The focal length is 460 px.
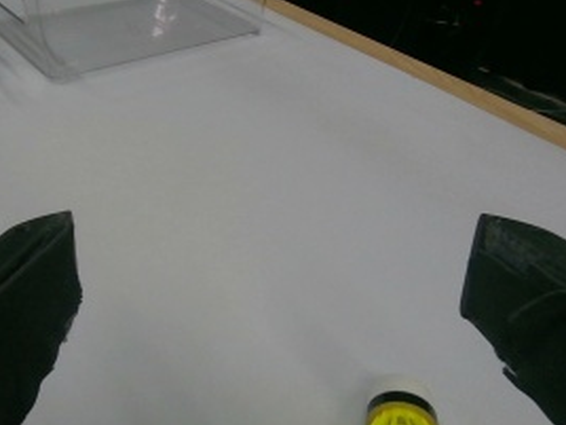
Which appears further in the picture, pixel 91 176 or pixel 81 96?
pixel 81 96

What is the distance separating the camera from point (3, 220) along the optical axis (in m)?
0.247

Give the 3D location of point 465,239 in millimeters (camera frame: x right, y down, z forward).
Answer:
(112, 17, 303)

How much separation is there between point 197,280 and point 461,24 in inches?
74.55

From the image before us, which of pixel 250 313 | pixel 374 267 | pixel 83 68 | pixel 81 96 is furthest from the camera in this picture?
pixel 83 68

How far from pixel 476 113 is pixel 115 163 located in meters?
0.321

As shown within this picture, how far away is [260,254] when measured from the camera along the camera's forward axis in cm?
26.3

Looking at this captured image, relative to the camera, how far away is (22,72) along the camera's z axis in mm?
374

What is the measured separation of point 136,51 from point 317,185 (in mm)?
232

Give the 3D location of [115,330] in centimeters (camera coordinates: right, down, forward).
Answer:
(-8.0, 5.6, 21.0)

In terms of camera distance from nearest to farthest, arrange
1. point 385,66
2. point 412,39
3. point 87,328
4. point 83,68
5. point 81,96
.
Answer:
point 87,328
point 81,96
point 83,68
point 385,66
point 412,39

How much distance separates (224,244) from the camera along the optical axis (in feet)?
0.869

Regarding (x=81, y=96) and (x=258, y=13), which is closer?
(x=81, y=96)

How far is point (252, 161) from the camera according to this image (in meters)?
0.330

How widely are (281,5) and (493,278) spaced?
1.894 feet

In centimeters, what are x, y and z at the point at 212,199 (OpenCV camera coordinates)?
(-4.6, -0.8, 29.1)

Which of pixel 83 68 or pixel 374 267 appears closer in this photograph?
pixel 374 267

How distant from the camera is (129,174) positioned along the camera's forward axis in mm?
297

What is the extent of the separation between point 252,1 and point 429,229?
0.312 m

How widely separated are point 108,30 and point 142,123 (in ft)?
0.522

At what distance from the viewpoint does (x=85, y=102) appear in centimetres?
35.4

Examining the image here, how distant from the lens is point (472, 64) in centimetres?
189.3

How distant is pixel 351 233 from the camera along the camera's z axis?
290mm
